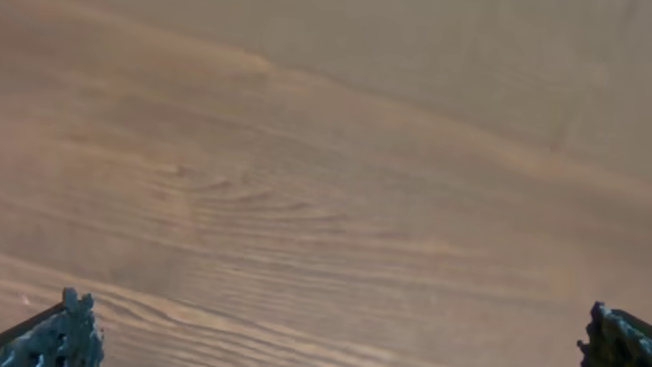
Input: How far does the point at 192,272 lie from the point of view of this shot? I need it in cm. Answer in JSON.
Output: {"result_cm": 32.1}
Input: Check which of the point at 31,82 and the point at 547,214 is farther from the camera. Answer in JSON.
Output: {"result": "point at 547,214"}
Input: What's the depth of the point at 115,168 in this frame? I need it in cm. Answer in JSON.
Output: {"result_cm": 37.7}
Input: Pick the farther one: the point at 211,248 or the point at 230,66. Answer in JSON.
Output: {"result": "point at 230,66"}
